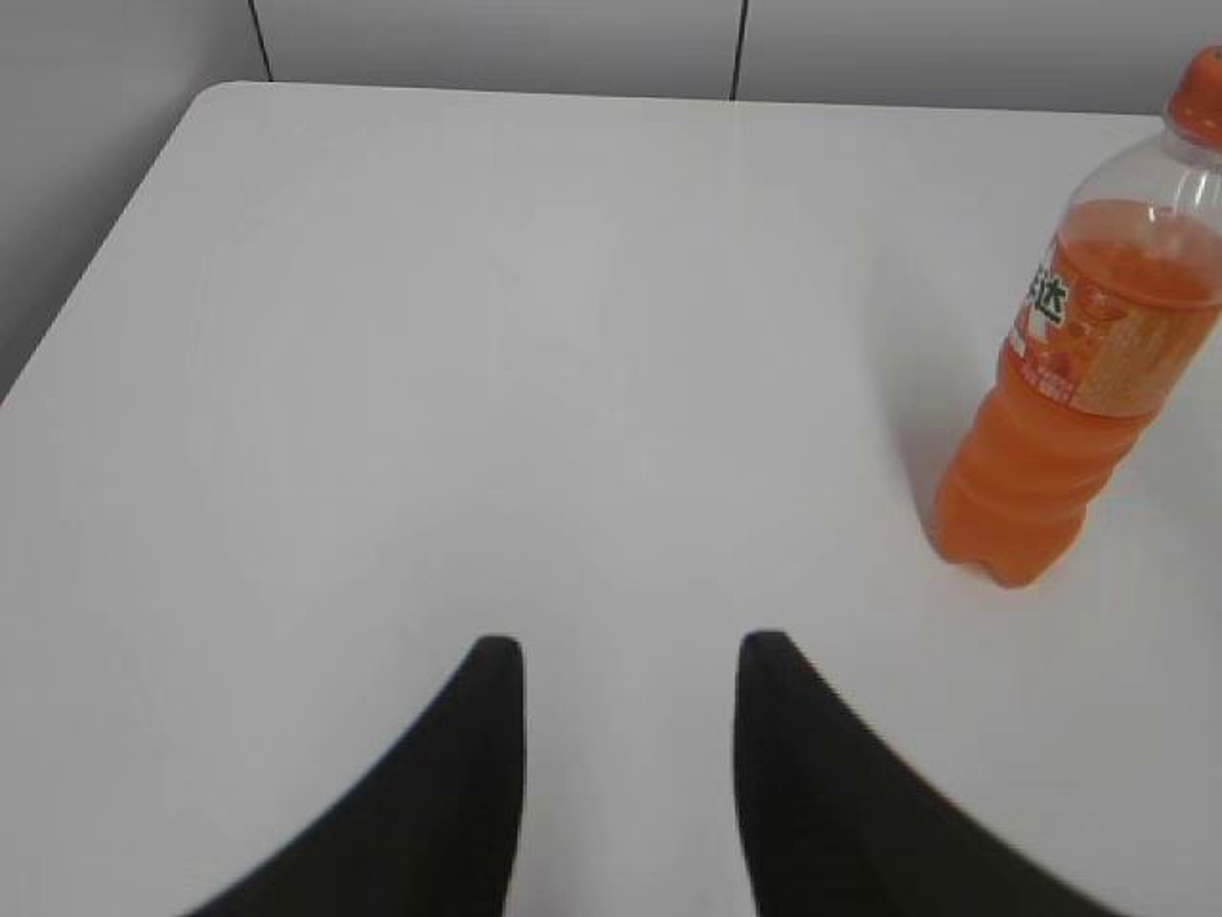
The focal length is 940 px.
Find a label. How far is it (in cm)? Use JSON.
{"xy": [1096, 352], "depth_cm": 32.9}
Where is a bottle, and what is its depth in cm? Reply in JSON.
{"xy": [1121, 304], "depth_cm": 31.4}
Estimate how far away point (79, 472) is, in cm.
45.2
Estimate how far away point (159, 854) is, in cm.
33.2
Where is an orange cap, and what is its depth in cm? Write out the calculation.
Position in the image: (1194, 109)
Edges: (1194, 58), (1194, 138)
Span in the image = 138 - 58 = 80 px
Real span ≈ 2.4 cm
Distance from the camera = focal length * real span / span in the image = 940 * 2.4 / 80 = 28.2 cm
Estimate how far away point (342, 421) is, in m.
0.48
